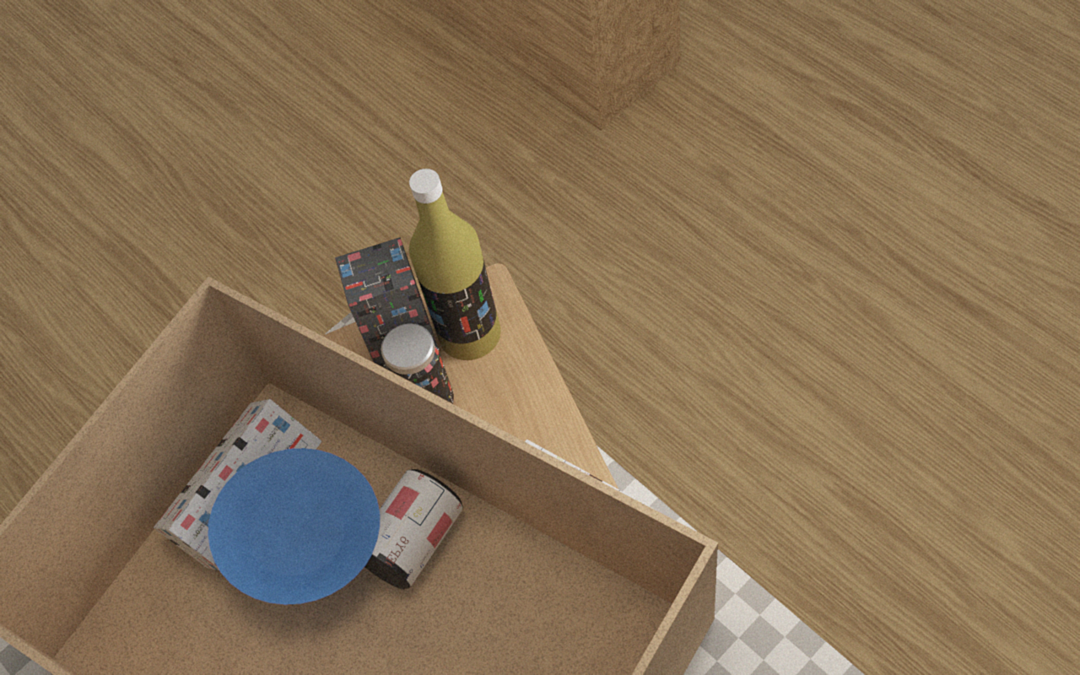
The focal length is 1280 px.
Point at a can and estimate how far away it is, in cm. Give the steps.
Position in the image: (412, 527)
Edges: (376, 575), (439, 481)
Size in the image = √((439 − 376)² + (575 − 481)²) = 113 px
True size ≈ 11.9 cm
Distance = focal length × true size ÷ size in the image = 1280 × 11.9 ÷ 113 = 134.8 cm
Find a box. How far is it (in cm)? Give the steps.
Position in the image: (381, 293)
Edges: (353, 315), (418, 292)
Size in the image = √((418 − 353)² + (315 − 292)²) = 69 px
True size ≈ 7.4 cm
Distance = focal length × true size ÷ size in the image = 1280 × 7.4 ÷ 69 = 137.3 cm
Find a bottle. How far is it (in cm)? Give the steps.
Position in the image: (451, 274)
Edges: (416, 273), (482, 255)
Size in the image = √((482 − 416)² + (273 − 255)²) = 68 px
True size ≈ 7.3 cm
Distance = focal length × true size ÷ size in the image = 1280 × 7.3 ÷ 68 = 137.4 cm
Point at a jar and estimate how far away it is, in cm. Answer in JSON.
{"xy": [417, 359], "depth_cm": 136.6}
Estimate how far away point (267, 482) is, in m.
1.367
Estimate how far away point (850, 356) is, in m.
2.285
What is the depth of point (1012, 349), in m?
2.259
